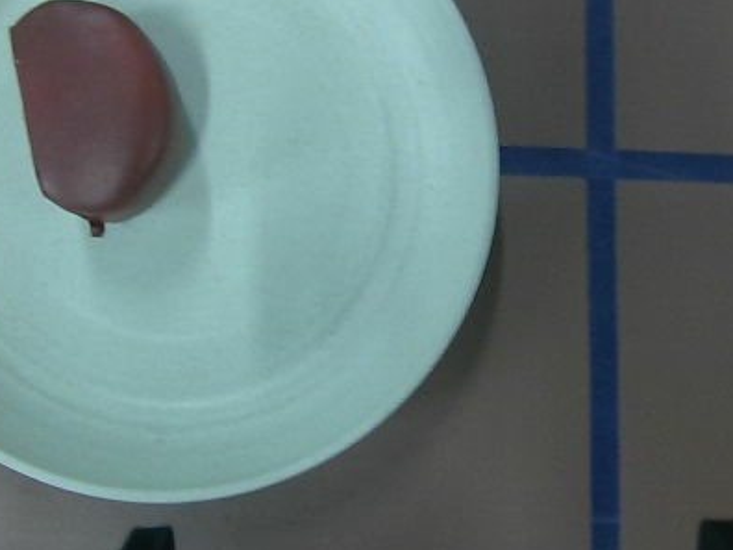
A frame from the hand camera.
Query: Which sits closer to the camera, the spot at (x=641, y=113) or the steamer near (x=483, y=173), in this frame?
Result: I'd need a view that shows the steamer, and this one doesn't.
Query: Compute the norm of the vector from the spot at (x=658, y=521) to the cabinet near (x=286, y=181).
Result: This photo doesn't show any cabinet.
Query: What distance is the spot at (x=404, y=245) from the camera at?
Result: Close to 276 mm.
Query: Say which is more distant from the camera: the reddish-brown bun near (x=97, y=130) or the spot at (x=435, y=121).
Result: The spot at (x=435, y=121), it's more distant.
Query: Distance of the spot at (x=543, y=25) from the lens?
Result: Approximately 285 mm.
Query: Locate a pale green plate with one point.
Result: (x=285, y=254)
